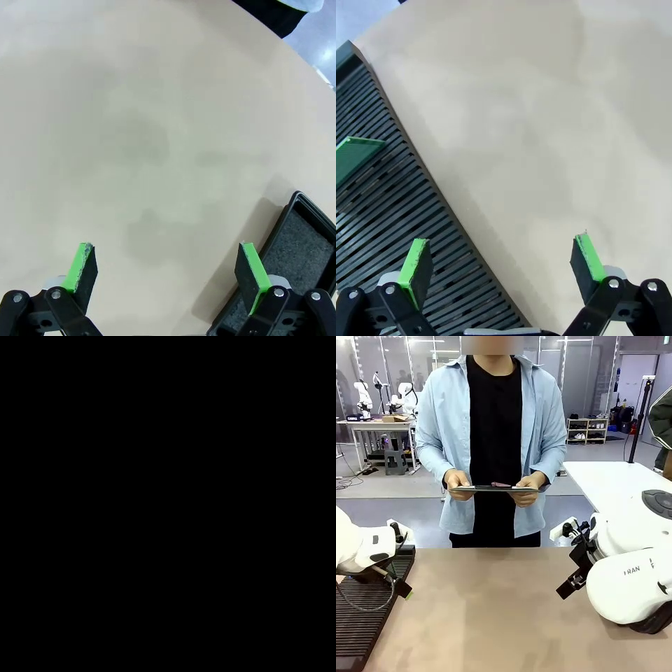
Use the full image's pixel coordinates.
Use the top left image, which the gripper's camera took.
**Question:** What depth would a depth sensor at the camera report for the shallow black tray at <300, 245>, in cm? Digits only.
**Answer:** 26

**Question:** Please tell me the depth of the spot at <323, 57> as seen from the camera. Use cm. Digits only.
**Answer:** 143

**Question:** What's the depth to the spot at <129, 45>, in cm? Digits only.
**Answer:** 28

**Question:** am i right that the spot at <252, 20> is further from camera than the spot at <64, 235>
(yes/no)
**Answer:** Yes

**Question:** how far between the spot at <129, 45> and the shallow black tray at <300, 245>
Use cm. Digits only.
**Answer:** 31

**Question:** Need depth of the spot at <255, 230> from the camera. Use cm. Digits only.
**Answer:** 27

